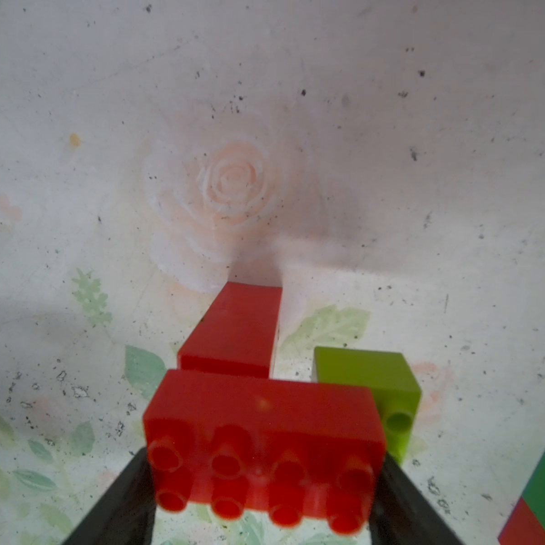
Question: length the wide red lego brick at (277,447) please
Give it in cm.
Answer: 6

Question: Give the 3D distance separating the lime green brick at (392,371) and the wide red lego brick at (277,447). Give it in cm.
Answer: 5

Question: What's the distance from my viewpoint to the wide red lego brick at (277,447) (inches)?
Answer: 3

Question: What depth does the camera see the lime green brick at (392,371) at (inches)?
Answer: 4

